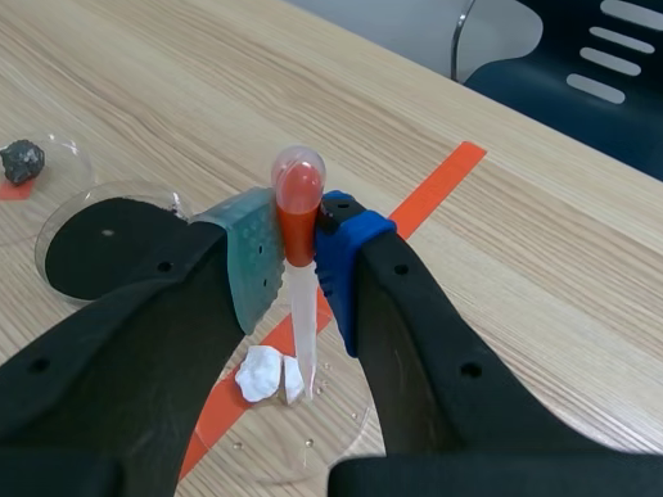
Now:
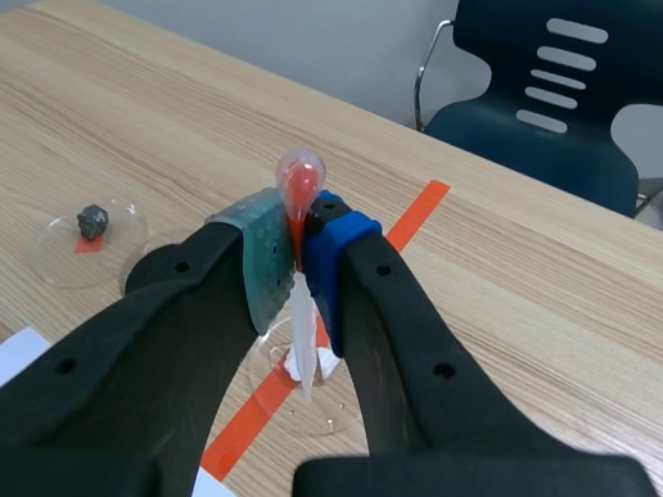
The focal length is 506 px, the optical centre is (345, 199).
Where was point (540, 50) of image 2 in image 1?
[604, 3]
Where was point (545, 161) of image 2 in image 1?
[595, 134]
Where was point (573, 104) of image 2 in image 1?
[636, 71]
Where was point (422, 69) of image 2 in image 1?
[462, 18]
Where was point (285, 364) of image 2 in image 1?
[237, 379]
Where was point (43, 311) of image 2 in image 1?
out of view
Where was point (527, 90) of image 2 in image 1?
[582, 51]
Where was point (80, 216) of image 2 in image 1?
[3, 153]
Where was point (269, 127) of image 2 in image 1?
[266, 62]
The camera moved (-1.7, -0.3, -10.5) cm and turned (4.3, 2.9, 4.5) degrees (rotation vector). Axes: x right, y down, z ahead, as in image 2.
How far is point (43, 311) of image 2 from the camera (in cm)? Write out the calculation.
In image 1: out of view, so can't triangulate
Depth by eye ~ 36.9 cm
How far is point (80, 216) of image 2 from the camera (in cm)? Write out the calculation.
In image 1: (3, 153)
Lens distortion: too large to triangulate
Depth by eye ~ 41.0 cm
